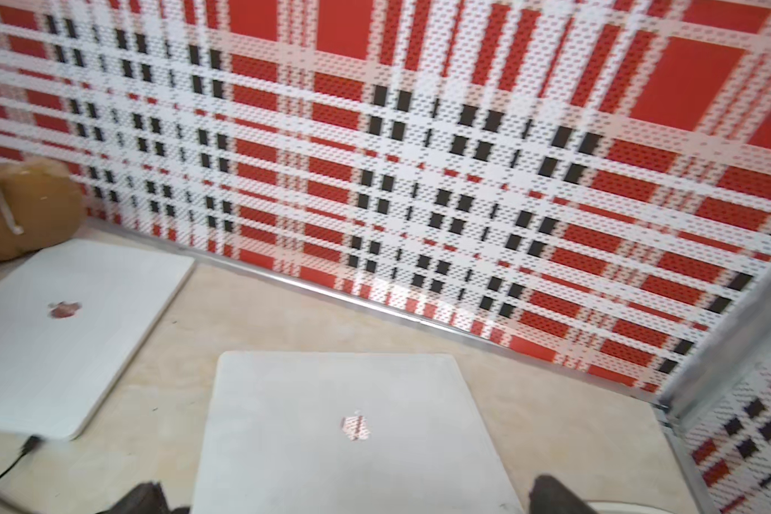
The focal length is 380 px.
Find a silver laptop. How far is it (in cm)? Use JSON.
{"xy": [349, 454], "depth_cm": 38.4}
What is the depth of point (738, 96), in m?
0.375
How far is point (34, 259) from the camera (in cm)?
53.8
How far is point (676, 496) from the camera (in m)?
0.421
